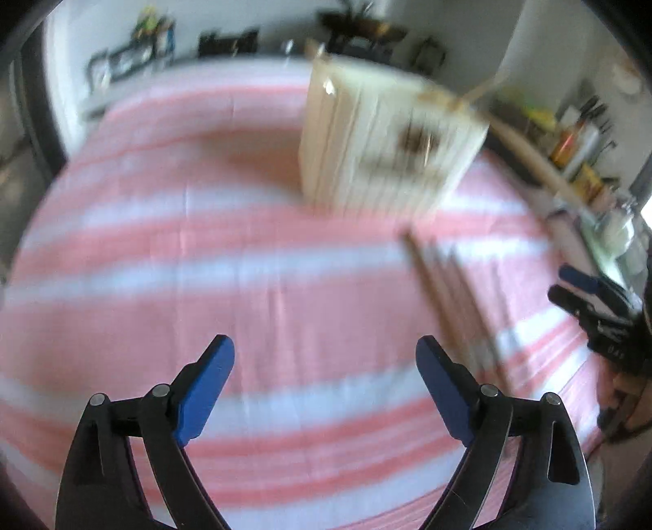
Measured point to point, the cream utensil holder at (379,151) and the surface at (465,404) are 183 mm apart.
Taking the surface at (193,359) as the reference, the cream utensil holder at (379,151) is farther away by 32 mm.
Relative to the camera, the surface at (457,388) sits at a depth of 70 mm.
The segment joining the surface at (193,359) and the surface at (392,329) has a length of 152 mm.
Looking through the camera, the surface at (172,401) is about 62 mm away.
